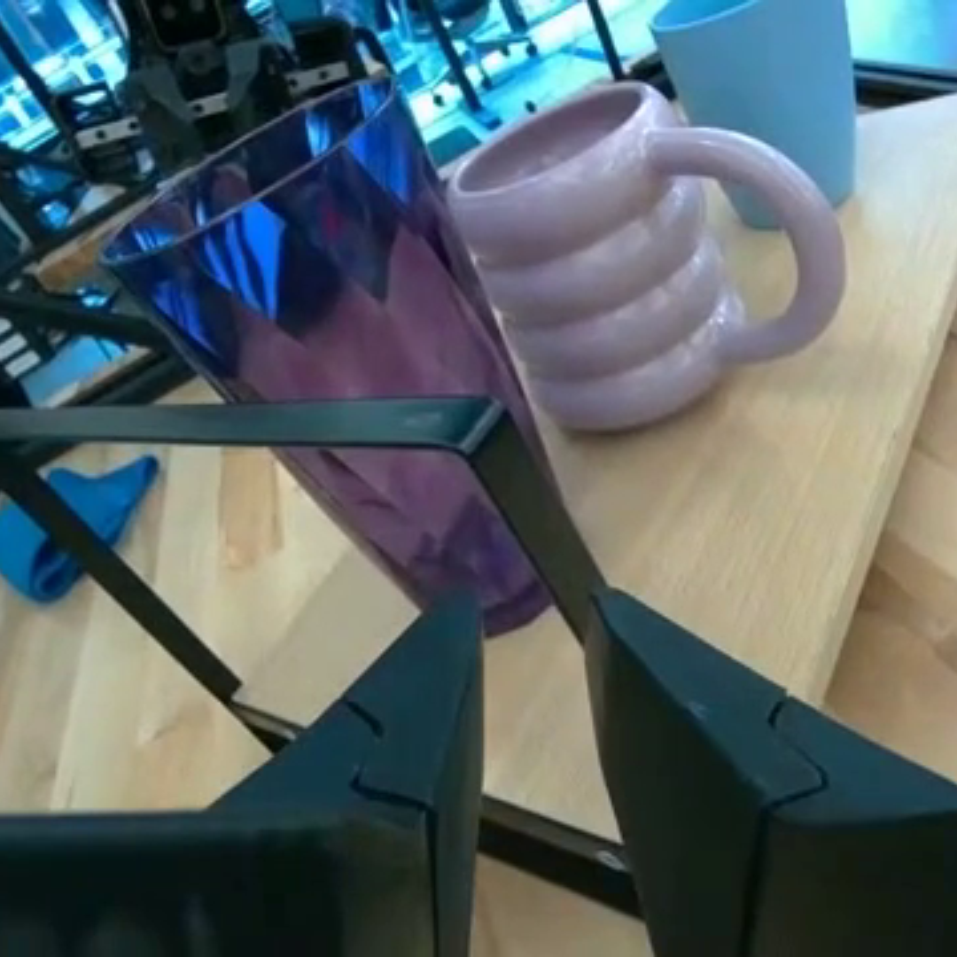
Do you know how far the fingertips are from the light-blue cup seen at column 756, row 54? In cm, please.
Answer:
31.2 cm
I need to know whether the dark-purple cup seen at column 296, row 256 is less than 6 cm from the hand's fingertips. (yes/no)
Answer:
no
